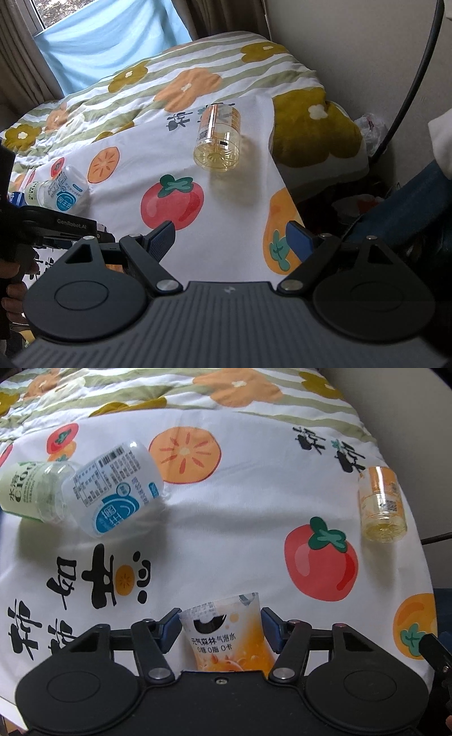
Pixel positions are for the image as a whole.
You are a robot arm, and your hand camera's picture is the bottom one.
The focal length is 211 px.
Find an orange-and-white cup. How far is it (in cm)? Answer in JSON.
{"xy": [226, 631], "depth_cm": 12.1}
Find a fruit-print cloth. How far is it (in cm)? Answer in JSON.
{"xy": [240, 538], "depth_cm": 19.3}
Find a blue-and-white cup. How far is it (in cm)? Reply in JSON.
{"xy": [113, 490], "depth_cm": 13.2}
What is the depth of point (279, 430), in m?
0.229
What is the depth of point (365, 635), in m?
0.190
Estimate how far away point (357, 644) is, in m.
0.078
